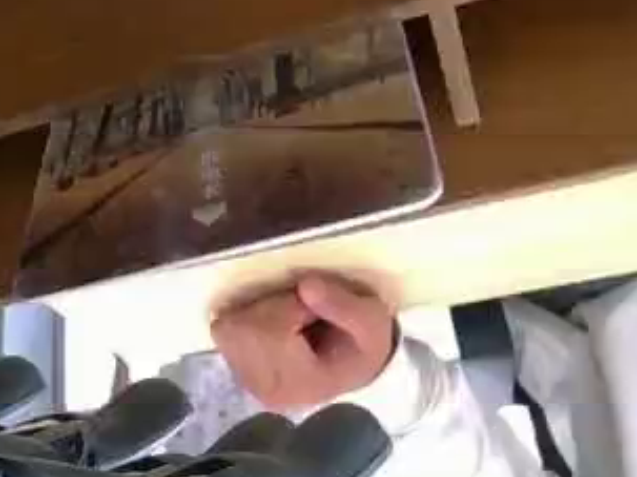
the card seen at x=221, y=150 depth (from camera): 124 mm.
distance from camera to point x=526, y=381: 1011 mm.
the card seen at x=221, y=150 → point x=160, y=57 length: 25 mm.
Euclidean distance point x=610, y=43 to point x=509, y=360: 856 mm.
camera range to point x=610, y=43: 154 mm.
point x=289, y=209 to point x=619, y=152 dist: 57 mm.
